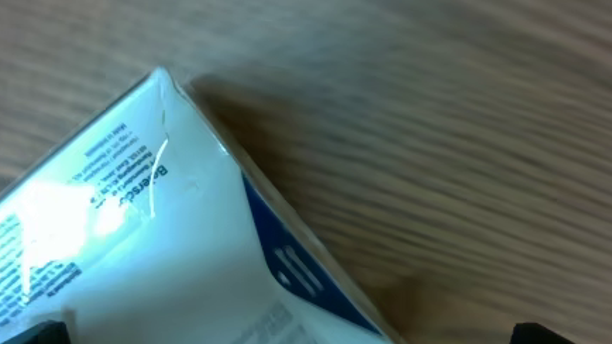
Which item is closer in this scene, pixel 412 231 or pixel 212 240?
pixel 212 240

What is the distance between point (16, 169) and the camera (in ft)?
0.426

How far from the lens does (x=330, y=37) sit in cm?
13.7

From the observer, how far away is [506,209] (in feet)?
0.488

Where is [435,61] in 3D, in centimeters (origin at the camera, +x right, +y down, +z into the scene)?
(3.9, -3.3, 14.1)

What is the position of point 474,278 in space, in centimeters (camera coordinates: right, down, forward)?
(5.4, 3.4, 15.0)

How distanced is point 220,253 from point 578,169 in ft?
0.389

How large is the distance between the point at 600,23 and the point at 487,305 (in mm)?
95

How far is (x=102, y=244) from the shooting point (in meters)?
0.096

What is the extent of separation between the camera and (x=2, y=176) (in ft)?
0.425

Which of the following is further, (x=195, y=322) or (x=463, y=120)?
(x=463, y=120)

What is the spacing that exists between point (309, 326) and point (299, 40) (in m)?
0.081

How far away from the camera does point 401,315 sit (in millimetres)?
148

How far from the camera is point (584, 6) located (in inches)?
5.69

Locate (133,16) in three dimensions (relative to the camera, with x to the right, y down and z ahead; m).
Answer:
(-0.050, -0.045, 0.130)

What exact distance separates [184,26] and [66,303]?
0.081 metres

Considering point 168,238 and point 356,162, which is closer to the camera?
point 168,238

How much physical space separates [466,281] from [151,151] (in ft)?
0.353

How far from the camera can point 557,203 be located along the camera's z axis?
0.150 metres

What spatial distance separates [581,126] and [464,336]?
0.077 m

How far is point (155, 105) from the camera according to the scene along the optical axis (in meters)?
0.097
